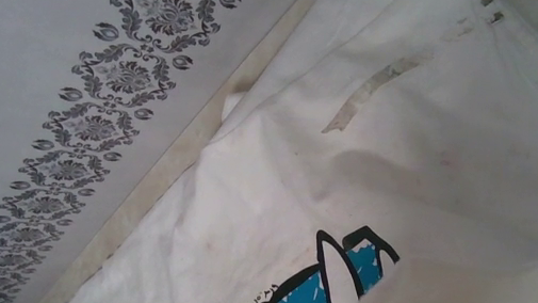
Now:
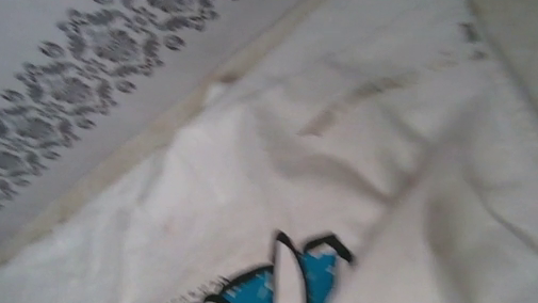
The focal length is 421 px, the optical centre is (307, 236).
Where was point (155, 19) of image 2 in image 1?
[160, 44]
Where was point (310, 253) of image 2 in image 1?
[353, 249]
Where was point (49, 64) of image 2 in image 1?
[71, 108]
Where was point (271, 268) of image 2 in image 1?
[320, 268]
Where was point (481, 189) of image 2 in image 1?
[521, 157]
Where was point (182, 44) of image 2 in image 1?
[191, 62]
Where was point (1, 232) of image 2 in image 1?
[55, 270]
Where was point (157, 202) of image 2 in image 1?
[194, 220]
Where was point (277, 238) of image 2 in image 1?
[321, 238]
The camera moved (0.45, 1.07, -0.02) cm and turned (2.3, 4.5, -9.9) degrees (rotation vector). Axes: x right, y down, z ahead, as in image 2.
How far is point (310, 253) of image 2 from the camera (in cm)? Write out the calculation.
Same point in image 1: (353, 249)
Lens distortion: small
Corrected for the turn = (353, 249) rotated by (-2.3, -4.5, 9.9) degrees = (316, 271)
Parallax in y = 271 - 253 = 18 px
Pixels from centre = 271 - 236 = 35 px
Depth = (focal length * move down - pixels from centre * move ahead) / parallax = (421 * 1.07 - 35 * (-0.02)) / 18 = (450.47 - (-0.7)) / 18 = 451.17 / 18 = 25.1 cm
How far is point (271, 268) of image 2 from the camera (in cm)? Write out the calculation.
Same point in image 1: (320, 268)
Lens distortion: small
Corrected for the turn = (320, 268) rotated by (-2.3, -4.5, 9.9) degrees = (280, 284)
Parallax in y = 284 - 268 = 16 px
Pixels from centre = 284 - 236 = 48 px
Depth = (focal length * move down - pixels from centre * move ahead) / parallax = (421 * 1.07 - 48 * (-0.02)) / 16 = (450.47 - (-0.96)) / 16 = 451.43 / 16 = 28.2 cm
